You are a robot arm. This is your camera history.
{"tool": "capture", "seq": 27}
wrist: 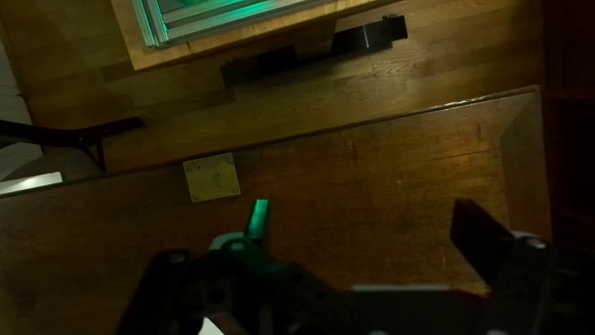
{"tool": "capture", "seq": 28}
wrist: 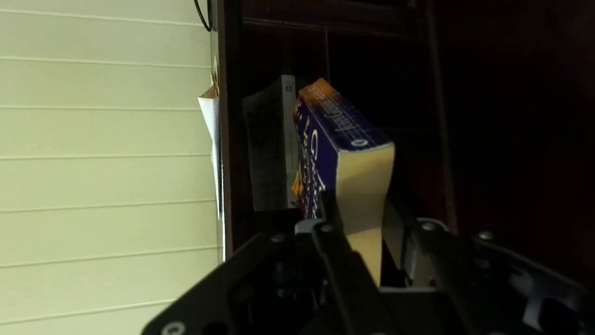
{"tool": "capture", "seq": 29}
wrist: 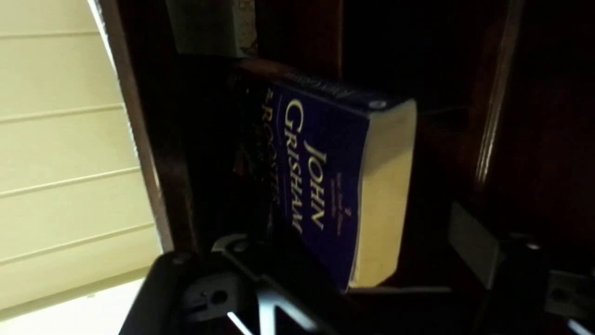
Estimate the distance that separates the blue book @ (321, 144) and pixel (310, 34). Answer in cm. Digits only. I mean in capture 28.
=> 24.8
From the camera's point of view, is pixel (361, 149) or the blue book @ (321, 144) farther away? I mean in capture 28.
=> blue book @ (321, 144)
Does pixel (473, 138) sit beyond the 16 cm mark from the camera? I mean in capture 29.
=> Yes
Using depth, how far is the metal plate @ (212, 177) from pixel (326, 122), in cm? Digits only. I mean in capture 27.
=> 91.7
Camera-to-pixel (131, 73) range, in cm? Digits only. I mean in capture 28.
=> 59.5
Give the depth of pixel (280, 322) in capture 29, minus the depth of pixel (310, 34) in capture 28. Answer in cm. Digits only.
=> -29.6
